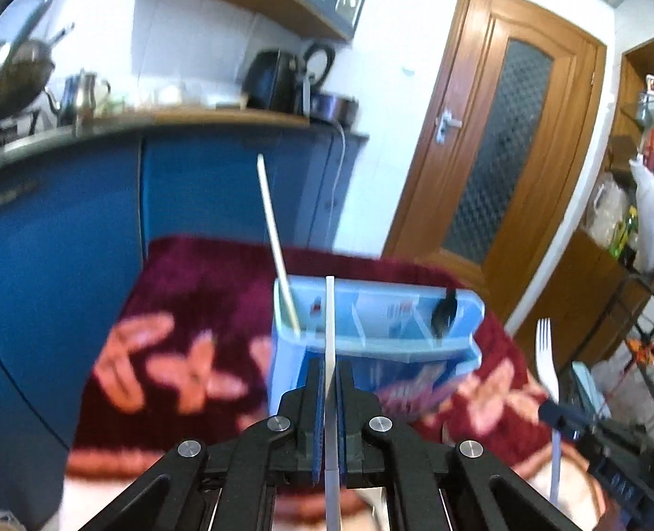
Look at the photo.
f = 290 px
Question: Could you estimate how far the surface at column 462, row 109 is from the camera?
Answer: 116.7 cm

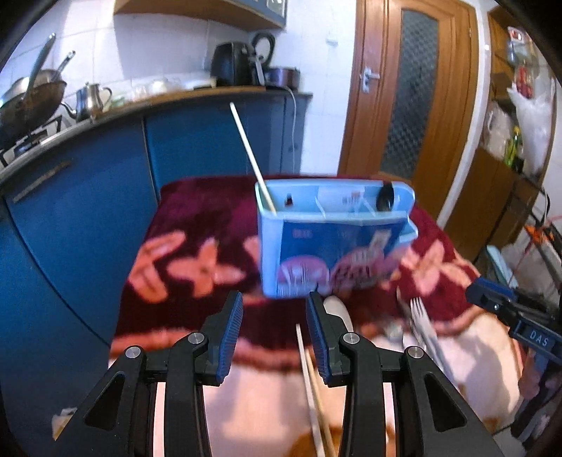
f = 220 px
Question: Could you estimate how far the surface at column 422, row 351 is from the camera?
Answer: 6.3 cm

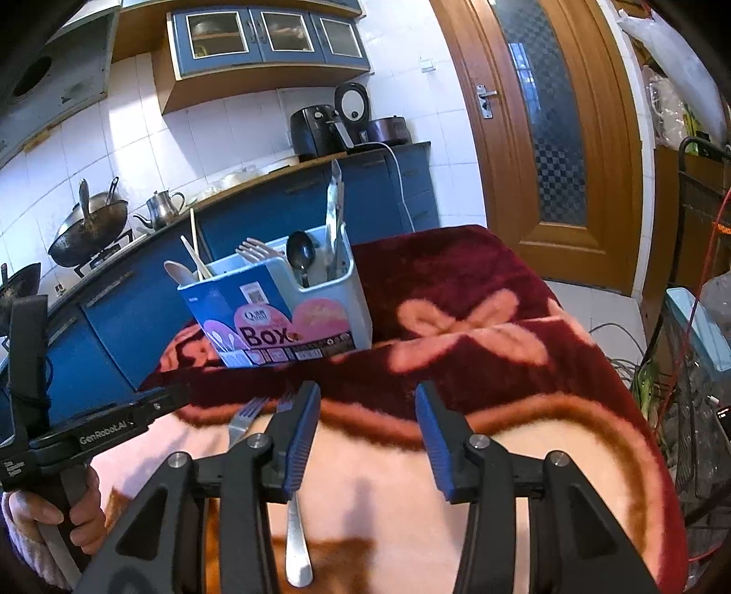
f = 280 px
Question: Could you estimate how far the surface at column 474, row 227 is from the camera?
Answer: 48.0 cm

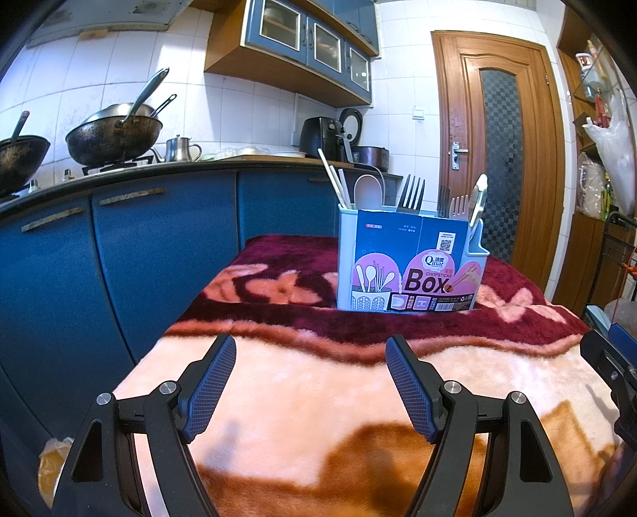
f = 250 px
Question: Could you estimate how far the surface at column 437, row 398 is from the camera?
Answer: 6.7 cm

